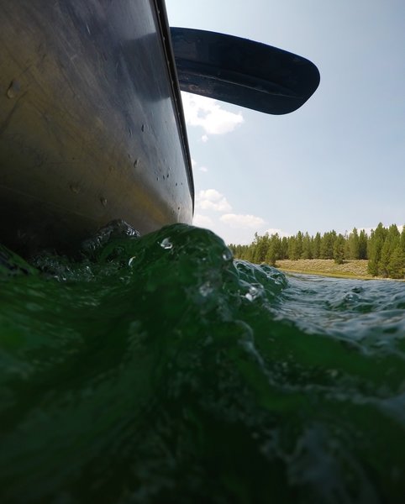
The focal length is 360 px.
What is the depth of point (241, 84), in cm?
105.5
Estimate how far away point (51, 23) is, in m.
0.78
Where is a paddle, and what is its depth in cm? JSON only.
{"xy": [243, 71], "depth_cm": 104.1}
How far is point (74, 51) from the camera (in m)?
0.79
